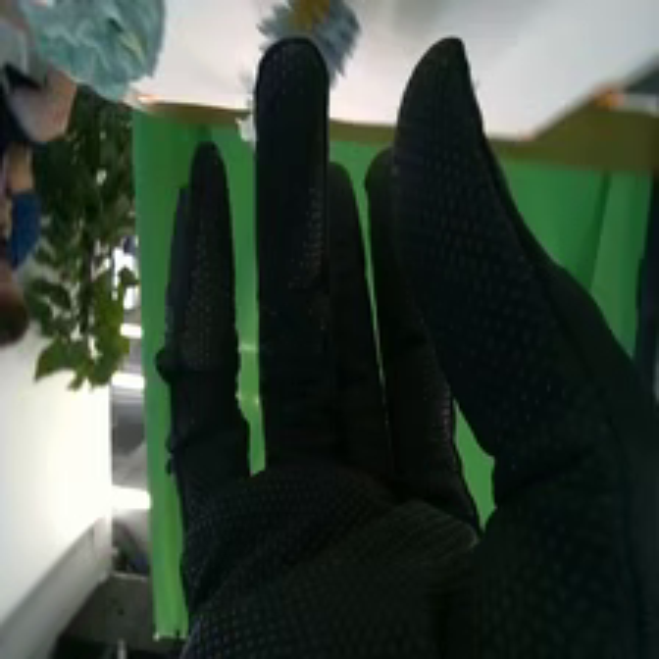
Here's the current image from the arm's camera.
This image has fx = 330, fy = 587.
[INFO] the pale blue flower at x=107, y=36 range from camera: 0.12 m
[INFO] the spot at x=66, y=216 range from camera: 2.30 m
[INFO] the spot at x=63, y=189 range from camera: 2.27 m
[INFO] the spot at x=66, y=236 range from camera: 2.32 m
[INFO] the spot at x=13, y=360 range from camera: 2.23 m
[INFO] the spot at x=110, y=163 range from camera: 2.39 m
[INFO] the pale blue flower at x=107, y=36 to the spot at x=7, y=410 straight line: 3.01 m
